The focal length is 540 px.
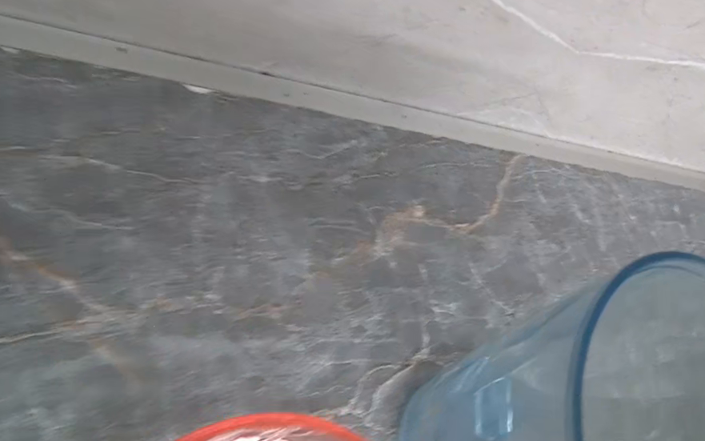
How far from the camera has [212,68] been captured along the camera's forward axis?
264mm

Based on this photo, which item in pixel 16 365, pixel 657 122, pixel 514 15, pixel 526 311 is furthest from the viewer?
pixel 657 122

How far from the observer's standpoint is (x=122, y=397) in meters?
0.210

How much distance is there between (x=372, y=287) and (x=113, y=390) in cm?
10.4

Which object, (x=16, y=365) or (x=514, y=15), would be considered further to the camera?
(x=514, y=15)

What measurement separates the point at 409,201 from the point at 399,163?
1.9cm

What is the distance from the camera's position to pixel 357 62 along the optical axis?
0.899 ft

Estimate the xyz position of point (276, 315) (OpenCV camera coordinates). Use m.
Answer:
(-0.029, 0.037, 0.233)

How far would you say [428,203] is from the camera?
0.888ft

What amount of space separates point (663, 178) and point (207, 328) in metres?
0.290

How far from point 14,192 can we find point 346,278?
12.2 cm

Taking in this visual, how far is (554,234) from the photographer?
0.941 ft

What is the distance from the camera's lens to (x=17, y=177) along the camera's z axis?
0.227 m

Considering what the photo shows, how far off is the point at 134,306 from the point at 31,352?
0.107 ft

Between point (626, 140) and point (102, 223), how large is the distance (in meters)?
0.288

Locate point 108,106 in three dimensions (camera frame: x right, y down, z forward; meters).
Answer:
(-0.093, -0.041, 0.245)

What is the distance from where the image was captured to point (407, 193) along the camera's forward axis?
270mm

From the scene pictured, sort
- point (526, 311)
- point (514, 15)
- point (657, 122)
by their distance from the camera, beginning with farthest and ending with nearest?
1. point (657, 122)
2. point (526, 311)
3. point (514, 15)

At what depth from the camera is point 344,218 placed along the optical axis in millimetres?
256

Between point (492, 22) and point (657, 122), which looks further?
point (657, 122)

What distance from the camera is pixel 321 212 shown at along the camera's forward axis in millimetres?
254

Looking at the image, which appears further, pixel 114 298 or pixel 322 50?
pixel 322 50

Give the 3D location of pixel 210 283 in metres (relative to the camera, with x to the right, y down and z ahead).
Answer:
(-0.053, 0.024, 0.231)
